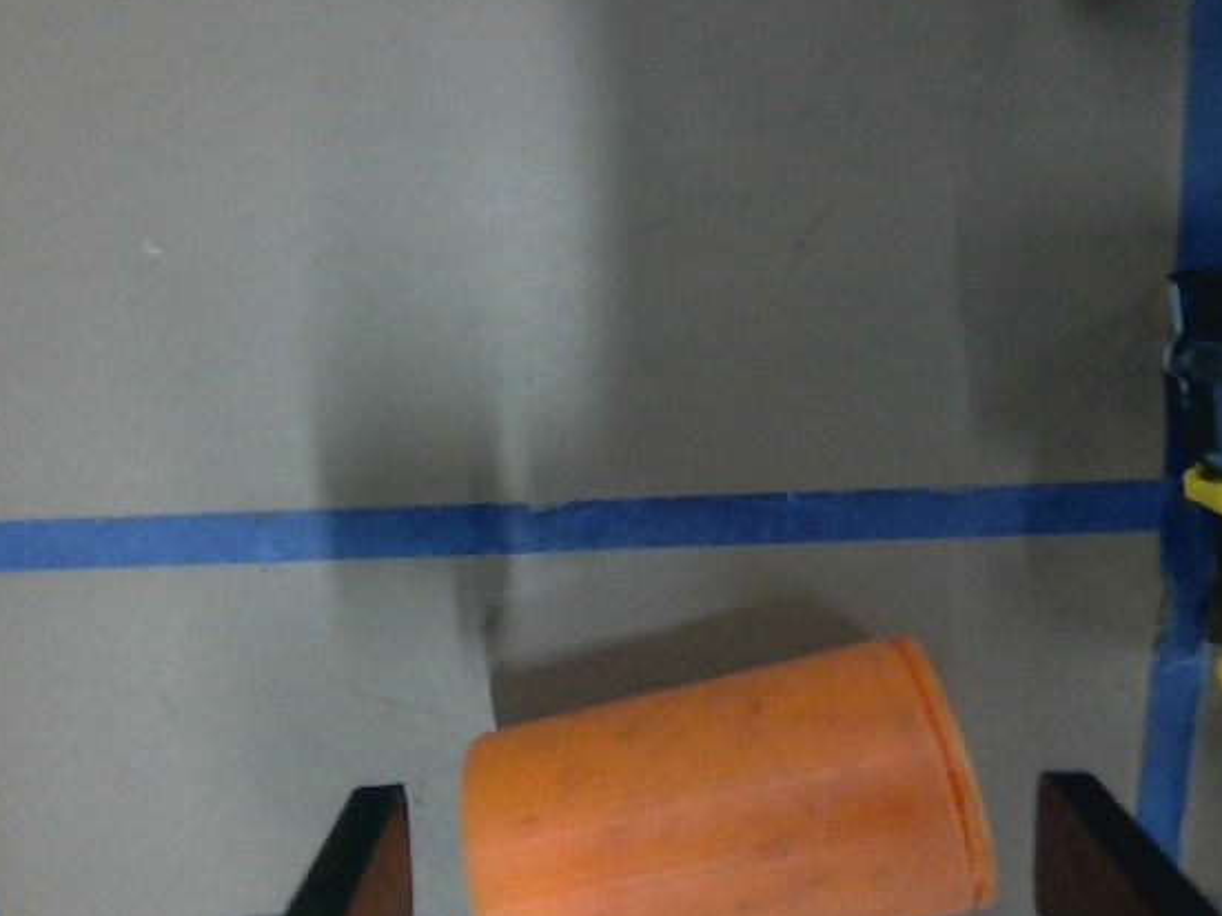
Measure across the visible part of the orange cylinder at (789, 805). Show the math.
Physical span ≈ 7.9 cm
Opposite edges: (468, 878), (968, 766)
Span in pixels = sqrt((968 - 468)^2 + (878 - 766)^2) = 512 px
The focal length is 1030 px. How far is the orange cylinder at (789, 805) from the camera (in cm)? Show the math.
Distance from the camera = focal length * physical span / span in pixels = 1030 * 7.9 / 512 = 15.9 cm
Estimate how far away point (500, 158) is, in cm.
17.3
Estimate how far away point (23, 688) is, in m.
0.20
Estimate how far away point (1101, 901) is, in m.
0.12
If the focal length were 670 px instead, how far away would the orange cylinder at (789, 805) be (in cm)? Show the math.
Distance from the camera = focal length * physical span / span in pixels = 670 * 7.9 / 512 = 10.3 cm
